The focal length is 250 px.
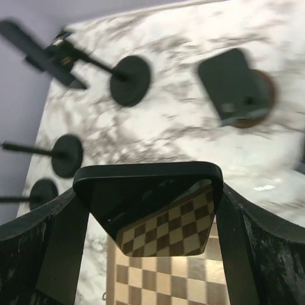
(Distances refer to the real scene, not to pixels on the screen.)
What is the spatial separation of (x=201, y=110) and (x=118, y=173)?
0.342 m

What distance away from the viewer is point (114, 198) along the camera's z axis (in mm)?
124

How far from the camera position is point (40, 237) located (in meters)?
0.088

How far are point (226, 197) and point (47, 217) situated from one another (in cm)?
7.5

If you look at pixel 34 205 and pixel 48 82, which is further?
pixel 48 82

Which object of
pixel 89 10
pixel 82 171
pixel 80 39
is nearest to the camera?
pixel 82 171

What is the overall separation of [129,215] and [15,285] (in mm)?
72

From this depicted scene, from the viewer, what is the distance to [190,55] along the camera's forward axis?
460 mm

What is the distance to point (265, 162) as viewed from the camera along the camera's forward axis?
352mm

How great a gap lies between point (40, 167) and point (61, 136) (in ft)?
0.431

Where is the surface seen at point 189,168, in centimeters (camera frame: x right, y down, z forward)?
(1.6, 0.7, 10.8)

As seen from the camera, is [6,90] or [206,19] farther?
[6,90]

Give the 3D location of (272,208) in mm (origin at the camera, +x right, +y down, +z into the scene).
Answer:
(167, 77, 338)

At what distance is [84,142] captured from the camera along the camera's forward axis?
1.965 ft

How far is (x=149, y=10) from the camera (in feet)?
1.775

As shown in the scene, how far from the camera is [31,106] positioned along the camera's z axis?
749 millimetres

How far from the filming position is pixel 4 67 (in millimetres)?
678
